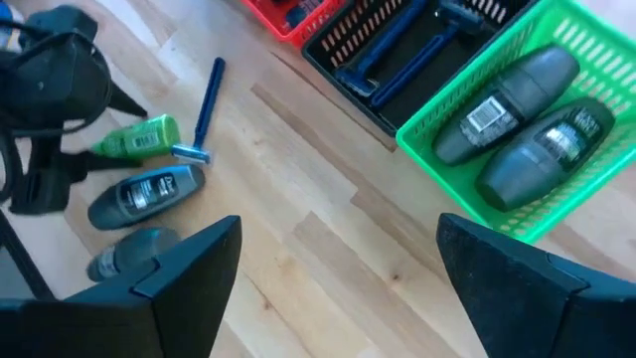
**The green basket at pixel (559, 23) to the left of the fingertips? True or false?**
False.

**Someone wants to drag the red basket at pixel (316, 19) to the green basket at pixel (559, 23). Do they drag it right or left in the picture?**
Right.

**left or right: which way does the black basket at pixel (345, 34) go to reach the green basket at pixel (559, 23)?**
Right.

